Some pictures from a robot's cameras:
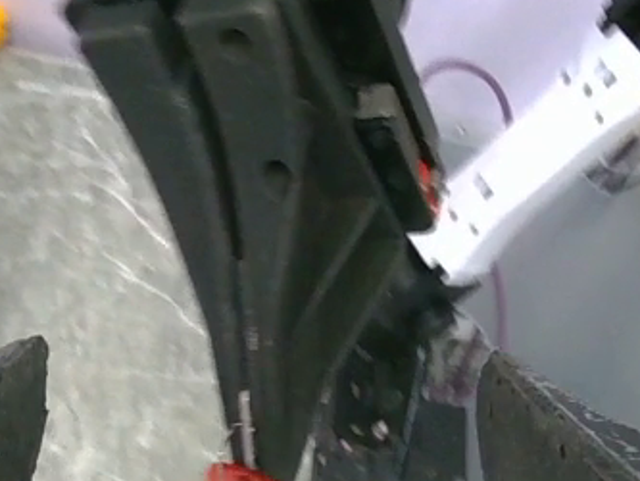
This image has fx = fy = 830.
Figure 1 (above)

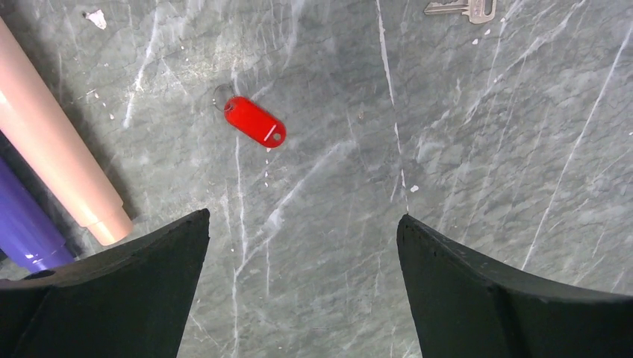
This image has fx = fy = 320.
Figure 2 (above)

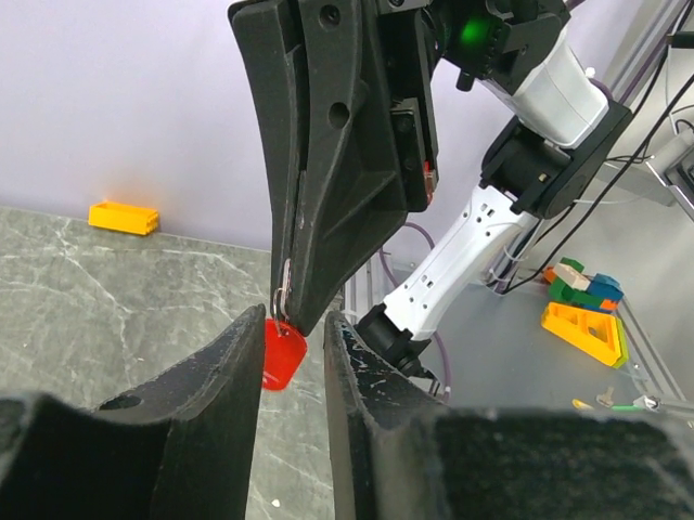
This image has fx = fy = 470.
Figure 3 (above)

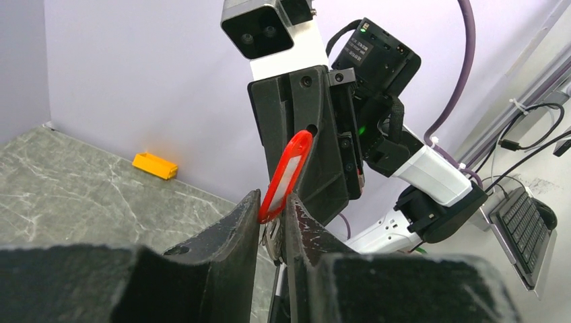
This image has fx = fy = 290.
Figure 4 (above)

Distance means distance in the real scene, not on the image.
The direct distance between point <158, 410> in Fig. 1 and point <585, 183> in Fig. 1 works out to 53.1 centimetres.
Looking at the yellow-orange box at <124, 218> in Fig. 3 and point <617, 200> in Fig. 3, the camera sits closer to the yellow-orange box at <124, 218> in Fig. 3.
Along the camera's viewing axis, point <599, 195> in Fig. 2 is 30.6 centimetres out.
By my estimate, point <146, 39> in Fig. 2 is 21.0 centimetres from the camera.
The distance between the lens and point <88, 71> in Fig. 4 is 70.6 centimetres.
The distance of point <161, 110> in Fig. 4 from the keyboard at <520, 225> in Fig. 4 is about 86.5 centimetres.
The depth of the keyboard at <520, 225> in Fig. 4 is 60.9 centimetres.
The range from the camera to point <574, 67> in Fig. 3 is 38.4 centimetres.
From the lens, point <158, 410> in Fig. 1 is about 63.9 centimetres away.
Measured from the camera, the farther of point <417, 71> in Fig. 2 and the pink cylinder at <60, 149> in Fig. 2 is point <417, 71> in Fig. 2.
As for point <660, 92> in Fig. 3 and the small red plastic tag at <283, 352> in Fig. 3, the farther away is point <660, 92> in Fig. 3.
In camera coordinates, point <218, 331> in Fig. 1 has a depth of 21.0 centimetres.
